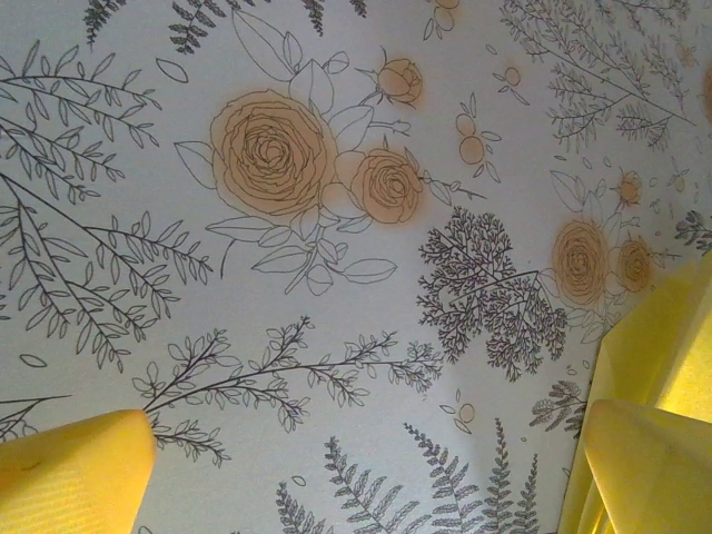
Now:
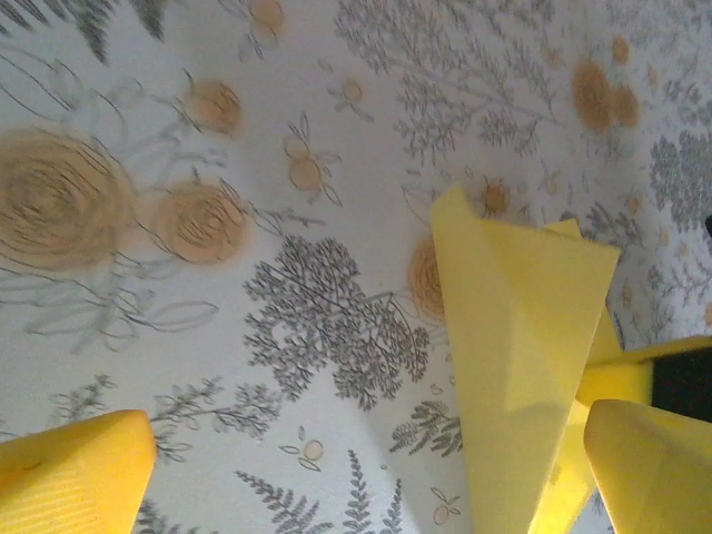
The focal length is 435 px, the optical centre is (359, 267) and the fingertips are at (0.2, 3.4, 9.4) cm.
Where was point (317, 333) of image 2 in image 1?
[475, 301]
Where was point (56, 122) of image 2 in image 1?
[283, 84]
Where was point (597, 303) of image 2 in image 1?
out of view
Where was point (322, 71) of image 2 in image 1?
[488, 55]
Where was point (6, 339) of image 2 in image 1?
[236, 274]
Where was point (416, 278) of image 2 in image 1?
[559, 260]
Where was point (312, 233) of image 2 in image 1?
[474, 205]
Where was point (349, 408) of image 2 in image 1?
[498, 378]
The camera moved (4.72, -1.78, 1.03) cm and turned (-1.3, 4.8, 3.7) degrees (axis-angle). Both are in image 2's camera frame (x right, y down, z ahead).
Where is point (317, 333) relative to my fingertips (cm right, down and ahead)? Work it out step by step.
Match in image 1: (475, 301)
Lens distortion: small
With the camera's turn undone = (475, 301) rotated by (1.3, -4.8, -3.7) degrees = (438, 284)
Parallax in x = 438 - 317 = 121 px
Pixels from centre = 438 - 359 = 79 px
Depth = (focal length × move right - pixels from centre × move ahead) / parallax = (435 × 4.72 - 79 × 1.03) / 121 = (2053.2 - 81.37) / 121 = 1971.83 / 121 = 16.3 cm
Right of the camera = (x - centre x) × depth / focal length = (317 - 359) × 16.3 / 435 = -1.6 cm
Down from the camera = (y - centre y) × depth / focal length = (333 - 267) × 16.3 / 435 = 2.5 cm
Offset = (right, down, depth) - fingertips = (-1.6, 2.5, 16.3) - (0.2, 3.4, 9.4) = (-1.8, -0.9, 6.9) cm
Is that point where the fingertips would close? no
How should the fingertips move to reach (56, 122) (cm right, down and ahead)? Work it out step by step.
Match in image 1: (283, 84)
Lens distortion: small
With the camera's turn undone = (283, 84) rotated by (1.3, -4.8, -3.7) degrees = (231, 75)
Parallax in x = 231 - 56 = 175 px
Pixels from centre = 231 - 359 = -128 px
Depth = (focal length × move right - pixels from centre × move ahead) / parallax = (435 × 4.72 - (-128) × 1.03) / 175 = (2053.2 - (-131.84)) / 175 = 2185.04 / 175 = 12.5 cm
Right of the camera ≈ -8.9 cm
Down from the camera ≈ -4.2 cm
Offset = (right, down, depth) - fingertips = (-8.9, -4.2, 12.5) - (0.2, 3.4, 9.4) = (-9.1, -7.6, 3.1) cm
Is that point where the fingertips would close? no
